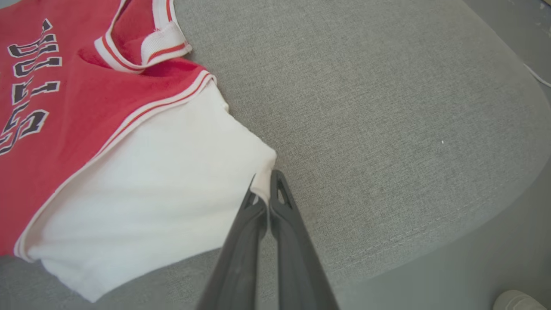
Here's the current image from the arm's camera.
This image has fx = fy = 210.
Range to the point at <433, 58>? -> About 17.7 cm
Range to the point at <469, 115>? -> About 16.3 cm
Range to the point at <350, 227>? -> About 14.8 cm
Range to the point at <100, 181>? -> About 15.9 cm
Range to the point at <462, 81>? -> About 17.1 cm
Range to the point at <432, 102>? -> About 16.6 cm
